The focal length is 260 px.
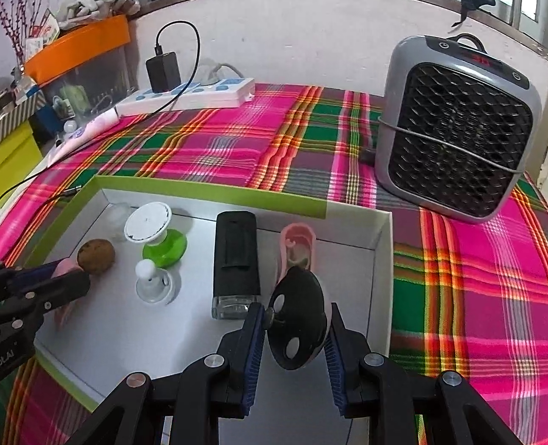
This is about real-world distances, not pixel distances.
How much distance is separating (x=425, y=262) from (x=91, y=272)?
230 millimetres

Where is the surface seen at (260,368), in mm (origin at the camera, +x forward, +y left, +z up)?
(116, 7, -73)

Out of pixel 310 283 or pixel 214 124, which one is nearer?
pixel 310 283

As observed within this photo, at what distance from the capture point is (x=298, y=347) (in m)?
0.095

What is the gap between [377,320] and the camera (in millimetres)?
112

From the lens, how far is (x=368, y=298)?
137 mm

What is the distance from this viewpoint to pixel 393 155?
0.167 m

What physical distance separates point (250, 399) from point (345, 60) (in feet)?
1.626

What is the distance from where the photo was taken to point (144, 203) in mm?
195

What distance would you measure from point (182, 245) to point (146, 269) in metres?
0.045

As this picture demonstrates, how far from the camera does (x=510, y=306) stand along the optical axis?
12.0 cm

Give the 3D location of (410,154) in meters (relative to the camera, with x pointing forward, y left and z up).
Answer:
(0.158, -0.093, 0.048)

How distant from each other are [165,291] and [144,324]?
0.026 metres

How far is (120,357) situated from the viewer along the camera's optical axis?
0.392 feet

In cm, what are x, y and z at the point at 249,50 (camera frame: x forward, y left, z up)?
(42.8, 5.2, 33.6)

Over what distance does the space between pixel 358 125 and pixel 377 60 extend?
20.5 cm

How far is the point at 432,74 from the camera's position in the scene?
0.387 ft

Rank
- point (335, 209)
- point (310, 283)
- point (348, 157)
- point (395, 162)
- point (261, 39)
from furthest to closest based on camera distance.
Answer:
point (261, 39) > point (348, 157) > point (395, 162) > point (335, 209) > point (310, 283)

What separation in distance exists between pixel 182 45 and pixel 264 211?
507mm

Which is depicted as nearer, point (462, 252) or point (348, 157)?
point (462, 252)

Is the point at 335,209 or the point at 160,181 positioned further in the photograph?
the point at 160,181

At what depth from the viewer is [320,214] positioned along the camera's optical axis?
15.2 centimetres

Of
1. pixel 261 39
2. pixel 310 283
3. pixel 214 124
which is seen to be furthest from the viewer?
pixel 261 39
